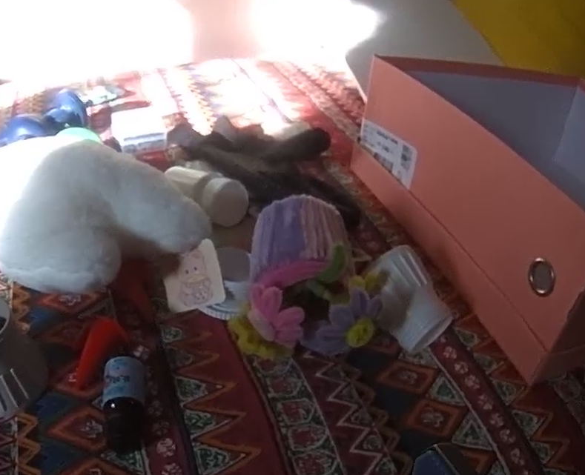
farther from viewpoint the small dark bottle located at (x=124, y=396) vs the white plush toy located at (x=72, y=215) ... white plush toy
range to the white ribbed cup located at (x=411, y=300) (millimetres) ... 360
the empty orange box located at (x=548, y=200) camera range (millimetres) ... 334
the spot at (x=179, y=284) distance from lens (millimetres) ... 371
